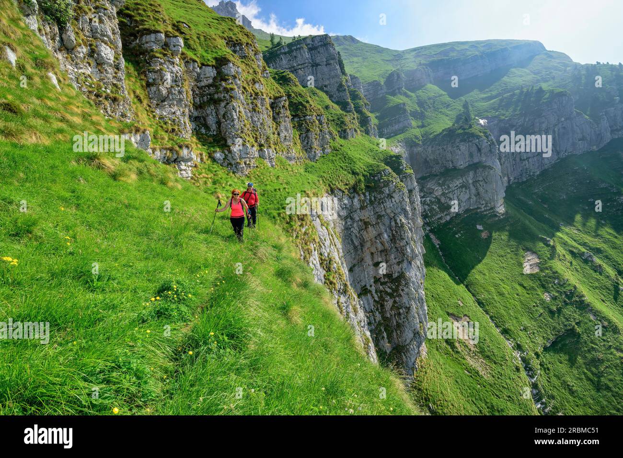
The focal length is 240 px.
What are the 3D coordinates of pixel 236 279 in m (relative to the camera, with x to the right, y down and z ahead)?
(-2.30, 1.53, 7.19)

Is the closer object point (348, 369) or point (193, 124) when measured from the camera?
point (348, 369)

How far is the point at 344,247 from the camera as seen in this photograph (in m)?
43.3

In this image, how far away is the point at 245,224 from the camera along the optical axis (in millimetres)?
17797

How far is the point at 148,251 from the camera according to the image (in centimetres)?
745

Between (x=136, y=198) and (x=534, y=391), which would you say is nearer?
(x=136, y=198)

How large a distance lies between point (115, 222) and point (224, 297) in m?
5.38

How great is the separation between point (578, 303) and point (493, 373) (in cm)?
4043

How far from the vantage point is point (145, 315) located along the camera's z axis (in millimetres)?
4695

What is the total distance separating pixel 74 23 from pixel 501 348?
283ft

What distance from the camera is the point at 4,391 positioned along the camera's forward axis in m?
2.37

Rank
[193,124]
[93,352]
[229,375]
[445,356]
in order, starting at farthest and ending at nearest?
1. [445,356]
2. [193,124]
3. [229,375]
4. [93,352]

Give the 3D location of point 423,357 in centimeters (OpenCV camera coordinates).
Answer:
(2265, 2593, 4750)

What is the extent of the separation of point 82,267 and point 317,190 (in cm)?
3266

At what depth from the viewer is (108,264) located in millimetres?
5777

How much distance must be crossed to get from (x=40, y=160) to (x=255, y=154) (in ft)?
75.0

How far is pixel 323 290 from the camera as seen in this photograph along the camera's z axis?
46.9ft

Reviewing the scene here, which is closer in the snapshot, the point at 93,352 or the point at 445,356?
the point at 93,352

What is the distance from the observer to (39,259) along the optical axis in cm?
494

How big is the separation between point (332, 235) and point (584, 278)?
9747 cm

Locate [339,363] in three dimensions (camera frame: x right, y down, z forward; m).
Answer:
(0.78, 3.81, 6.68)

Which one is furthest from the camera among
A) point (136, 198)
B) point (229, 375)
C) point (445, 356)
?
point (445, 356)
